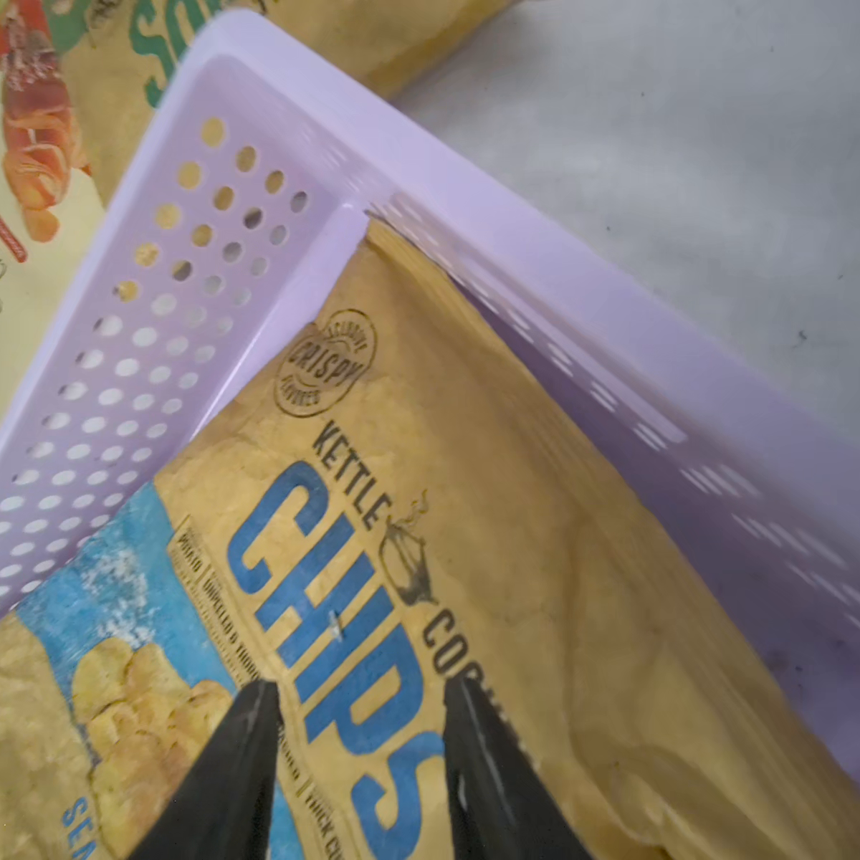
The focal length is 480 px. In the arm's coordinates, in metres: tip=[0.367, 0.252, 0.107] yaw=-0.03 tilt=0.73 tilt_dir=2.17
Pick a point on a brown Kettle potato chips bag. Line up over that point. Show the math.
Brown Kettle potato chips bag: at (390, 532)
Spot straight below the gripper: (442, 636)
Gap right in the picture ≈ -0.017 m
Gap up in the picture ≈ 0.027 m
Picture right, in the arm's axes = (cos(yaw), sin(yaw)) = (cos(-0.03), sin(-0.03)) = (1.000, -0.030)
Picture up, in the arm's axes = (-sin(yaw), cos(yaw)) = (0.030, 1.000)
Move = gap right * picture right + gap up * picture up = -0.017 * (1.000, -0.030) + 0.027 * (0.030, 1.000) = (-0.016, 0.028) m
Goal = tip + move = (0.367, 0.252) + (-0.016, 0.028) = (0.351, 0.280) m
Length of the move = sqrt((-0.016)^2 + 0.028^2) = 0.032 m
Lined up before moving (within 0.02 m)? 0.032 >= 0.02, so no
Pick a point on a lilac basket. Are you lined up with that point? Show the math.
Lilac basket: at (810, 524)
Spot straight below the gripper: (442, 636)
Gap right in the picture ≈ 0.074 m
Gap up in the picture ≈ 0.034 m
Picture right, in the arm's axes = (cos(yaw), sin(yaw)) = (cos(-0.03), sin(-0.03)) = (1.000, -0.030)
Picture up, in the arm's axes = (-sin(yaw), cos(yaw)) = (0.030, 1.000)
Move = gap right * picture right + gap up * picture up = 0.074 * (1.000, -0.030) + 0.034 * (0.030, 1.000) = (0.075, 0.032) m
Goal = tip + move = (0.367, 0.252) + (0.075, 0.032) = (0.442, 0.284) m
Length of the move = sqrt(0.075^2 + 0.032^2) = 0.082 m
Lined up (within 0.02 m)? 0.082 >= 0.02, so no
